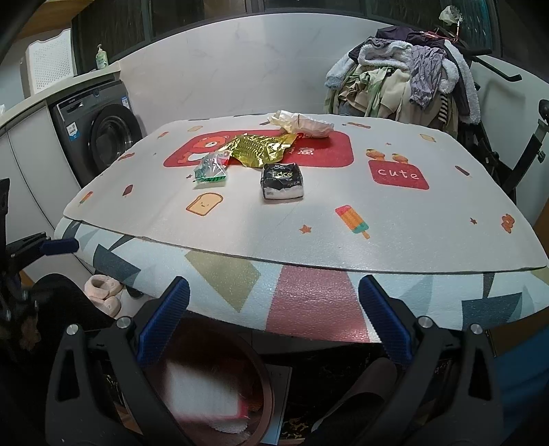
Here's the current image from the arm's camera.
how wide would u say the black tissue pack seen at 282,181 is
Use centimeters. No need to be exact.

5

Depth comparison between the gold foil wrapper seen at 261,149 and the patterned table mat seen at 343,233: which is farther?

gold foil wrapper

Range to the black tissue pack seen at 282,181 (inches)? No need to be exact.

10

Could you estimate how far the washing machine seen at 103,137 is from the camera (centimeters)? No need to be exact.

86

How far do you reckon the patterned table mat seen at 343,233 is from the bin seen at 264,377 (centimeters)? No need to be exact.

23

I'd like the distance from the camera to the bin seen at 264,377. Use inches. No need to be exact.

9

